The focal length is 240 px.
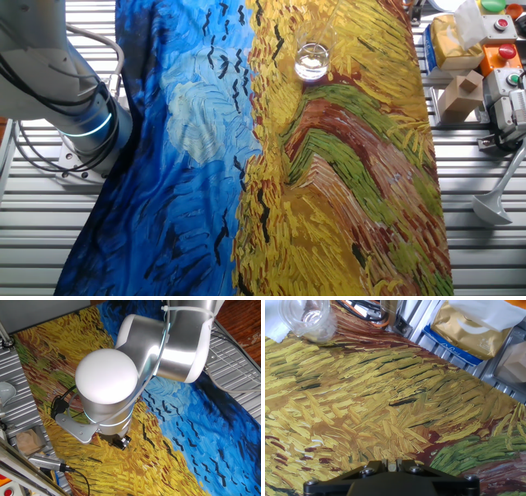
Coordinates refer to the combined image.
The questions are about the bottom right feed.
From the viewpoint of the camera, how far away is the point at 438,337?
50.3cm

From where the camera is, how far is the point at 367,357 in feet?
1.724

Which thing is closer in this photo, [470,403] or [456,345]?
[456,345]

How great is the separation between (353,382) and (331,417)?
8.8 centimetres

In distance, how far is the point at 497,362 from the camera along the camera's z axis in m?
0.543

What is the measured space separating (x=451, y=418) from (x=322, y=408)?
0.279m

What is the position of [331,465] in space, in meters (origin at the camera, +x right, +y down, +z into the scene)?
(-0.136, 0.143, 0.524)

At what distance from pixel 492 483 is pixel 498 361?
0.268m

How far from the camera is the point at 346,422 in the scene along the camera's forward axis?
525 mm

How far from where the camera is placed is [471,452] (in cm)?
54.3

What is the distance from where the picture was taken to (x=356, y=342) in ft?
1.712

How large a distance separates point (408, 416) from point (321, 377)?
0.204 metres

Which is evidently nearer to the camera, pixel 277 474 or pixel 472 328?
pixel 472 328

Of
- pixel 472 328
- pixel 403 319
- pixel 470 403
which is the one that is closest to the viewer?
pixel 472 328

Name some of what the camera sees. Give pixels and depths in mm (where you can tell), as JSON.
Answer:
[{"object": "beaker", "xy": [310, 319]}, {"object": "gold-coloured packet", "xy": [473, 330], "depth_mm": 459}]

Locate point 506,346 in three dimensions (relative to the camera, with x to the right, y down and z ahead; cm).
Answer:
(24.3, -11.3, 53.9)

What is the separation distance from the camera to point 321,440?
52.2cm

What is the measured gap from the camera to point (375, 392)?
1.734 ft
